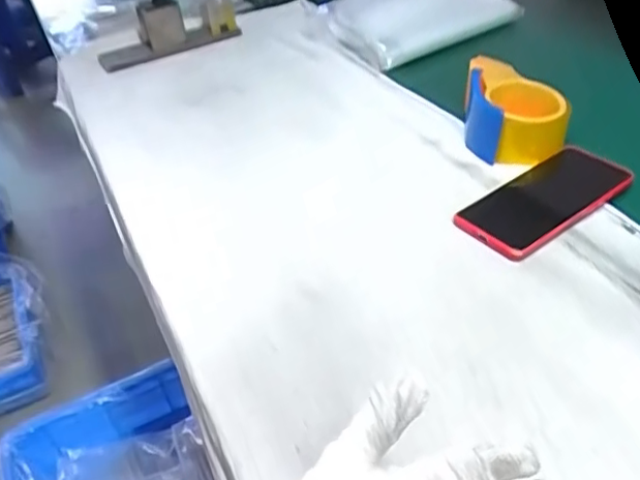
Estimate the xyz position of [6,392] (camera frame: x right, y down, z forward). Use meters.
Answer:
(-0.642, 0.312, 1.245)

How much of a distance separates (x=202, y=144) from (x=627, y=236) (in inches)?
24.92

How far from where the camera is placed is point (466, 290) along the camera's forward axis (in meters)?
0.481

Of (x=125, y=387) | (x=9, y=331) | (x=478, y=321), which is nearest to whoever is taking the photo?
(x=478, y=321)

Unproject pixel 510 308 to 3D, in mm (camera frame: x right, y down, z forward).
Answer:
(147, 53, 469)

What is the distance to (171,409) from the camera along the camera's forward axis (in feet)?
3.389

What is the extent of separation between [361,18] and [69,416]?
0.735m

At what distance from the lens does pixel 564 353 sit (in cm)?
43.6

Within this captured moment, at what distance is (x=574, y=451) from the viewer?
0.378m

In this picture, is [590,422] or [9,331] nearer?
[590,422]

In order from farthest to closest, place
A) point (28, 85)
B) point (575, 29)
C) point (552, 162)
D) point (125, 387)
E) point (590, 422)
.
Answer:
point (28, 85) > point (125, 387) > point (575, 29) > point (552, 162) > point (590, 422)

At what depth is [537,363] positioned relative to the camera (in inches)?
16.91

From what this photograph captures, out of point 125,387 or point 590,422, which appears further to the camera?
point 125,387

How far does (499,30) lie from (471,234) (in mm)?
443

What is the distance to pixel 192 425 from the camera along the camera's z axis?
879 millimetres

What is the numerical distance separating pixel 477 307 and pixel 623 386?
0.368ft

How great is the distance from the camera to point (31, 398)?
125.9 centimetres

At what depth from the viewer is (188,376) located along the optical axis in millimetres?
462

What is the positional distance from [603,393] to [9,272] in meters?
1.389

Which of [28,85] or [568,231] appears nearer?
[568,231]

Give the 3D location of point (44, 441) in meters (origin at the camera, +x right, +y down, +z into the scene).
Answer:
(-0.425, 0.311, 0.940)

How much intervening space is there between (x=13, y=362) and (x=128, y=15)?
786mm

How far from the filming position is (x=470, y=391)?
1.356 feet
